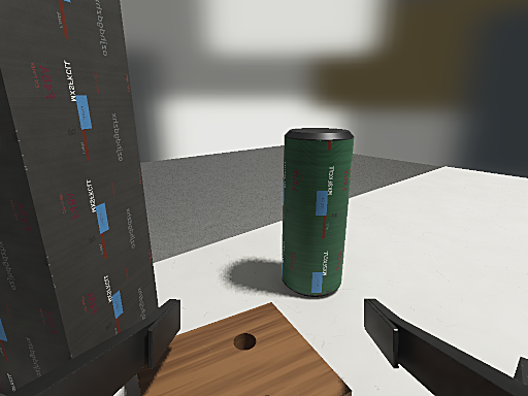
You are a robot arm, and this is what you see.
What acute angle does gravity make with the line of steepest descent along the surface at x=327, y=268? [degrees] 0
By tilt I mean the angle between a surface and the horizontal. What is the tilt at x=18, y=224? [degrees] 90
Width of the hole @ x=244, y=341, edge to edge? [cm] 1.3
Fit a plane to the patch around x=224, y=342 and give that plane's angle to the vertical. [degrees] 90
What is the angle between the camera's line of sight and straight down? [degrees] 72
